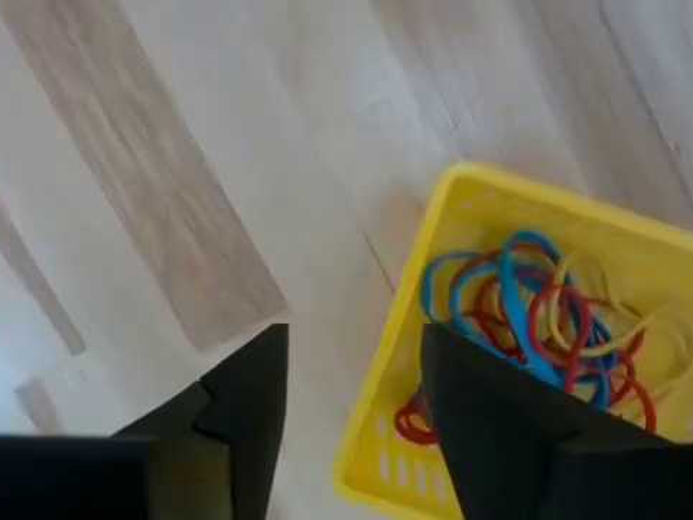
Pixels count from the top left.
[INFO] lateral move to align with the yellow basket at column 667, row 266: Right 5.0 inches.
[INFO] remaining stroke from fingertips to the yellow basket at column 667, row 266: 2.8 inches.
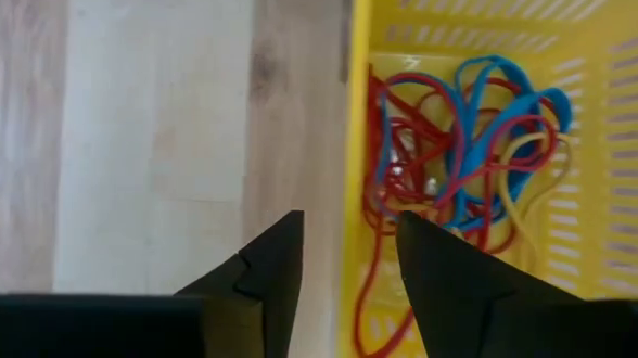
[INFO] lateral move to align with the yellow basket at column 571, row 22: Right 3.6 inches.
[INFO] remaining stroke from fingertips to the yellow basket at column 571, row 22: 2.2 inches.
